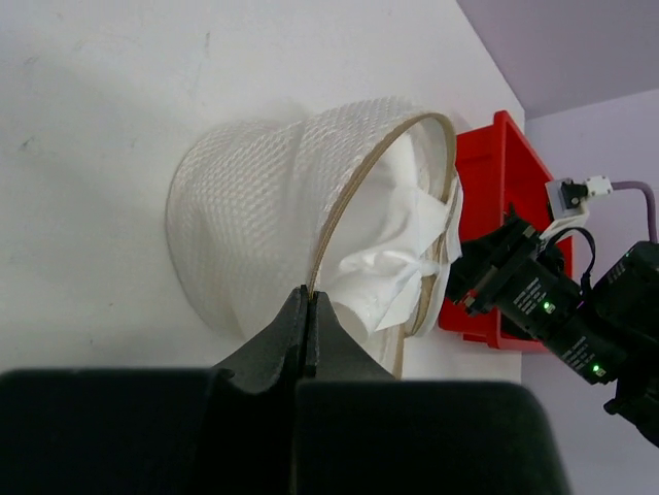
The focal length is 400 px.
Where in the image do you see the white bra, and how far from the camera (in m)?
(395, 263), 0.184 m

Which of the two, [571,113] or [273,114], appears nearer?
[273,114]

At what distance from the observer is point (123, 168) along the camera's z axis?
0.731ft

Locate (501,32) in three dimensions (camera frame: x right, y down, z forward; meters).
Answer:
(0.286, -0.357, 0.655)

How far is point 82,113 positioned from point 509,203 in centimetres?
69.4

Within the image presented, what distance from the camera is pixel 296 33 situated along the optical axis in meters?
0.333

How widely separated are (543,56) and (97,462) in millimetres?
854

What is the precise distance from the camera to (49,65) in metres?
0.198

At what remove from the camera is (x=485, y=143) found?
1.639 ft

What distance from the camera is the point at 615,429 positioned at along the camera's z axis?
697 mm

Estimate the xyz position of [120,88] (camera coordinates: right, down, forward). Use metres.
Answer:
(-0.116, -0.091, 0.223)

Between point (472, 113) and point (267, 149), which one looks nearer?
point (267, 149)

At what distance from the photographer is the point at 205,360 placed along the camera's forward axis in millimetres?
257

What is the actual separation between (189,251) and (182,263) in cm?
1.3

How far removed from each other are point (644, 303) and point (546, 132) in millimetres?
693

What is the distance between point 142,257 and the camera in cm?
22.9

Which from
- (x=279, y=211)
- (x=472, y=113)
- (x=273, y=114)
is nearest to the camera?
(x=279, y=211)

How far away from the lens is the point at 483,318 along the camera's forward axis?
457 mm
